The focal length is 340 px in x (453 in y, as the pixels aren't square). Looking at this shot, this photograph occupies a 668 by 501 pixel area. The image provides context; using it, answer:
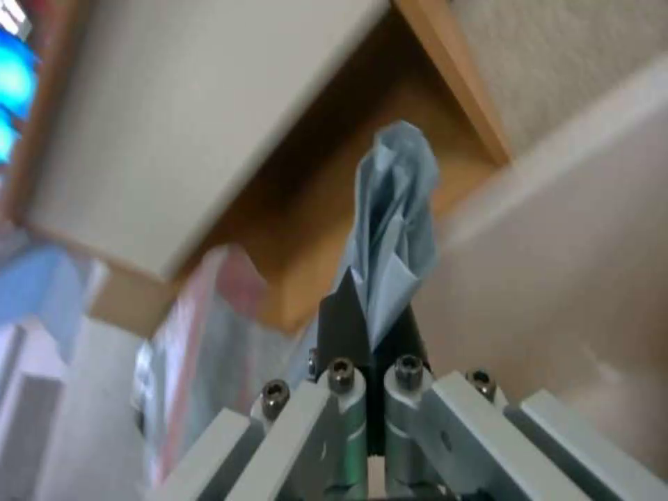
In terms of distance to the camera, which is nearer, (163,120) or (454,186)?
(163,120)

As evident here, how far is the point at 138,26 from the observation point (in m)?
0.229

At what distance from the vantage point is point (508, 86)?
1.720 ft

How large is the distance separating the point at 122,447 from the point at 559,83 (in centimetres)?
143.9

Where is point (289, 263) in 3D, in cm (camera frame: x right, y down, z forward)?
(-8.8, 1.5, 64.0)

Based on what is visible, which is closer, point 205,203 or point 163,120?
point 163,120

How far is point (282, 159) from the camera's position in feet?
2.485

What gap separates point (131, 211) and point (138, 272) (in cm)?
8.8

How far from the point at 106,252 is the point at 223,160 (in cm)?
16.8

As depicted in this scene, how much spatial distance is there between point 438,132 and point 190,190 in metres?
0.341

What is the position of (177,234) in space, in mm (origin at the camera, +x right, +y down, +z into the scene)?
(-176, -15, 375)

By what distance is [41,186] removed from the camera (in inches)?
11.55

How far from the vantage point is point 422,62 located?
1.811ft

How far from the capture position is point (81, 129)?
26.9 centimetres

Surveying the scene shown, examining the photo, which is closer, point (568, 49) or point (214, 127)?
point (214, 127)

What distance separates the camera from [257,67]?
0.883ft

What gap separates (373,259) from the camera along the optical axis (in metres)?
0.126
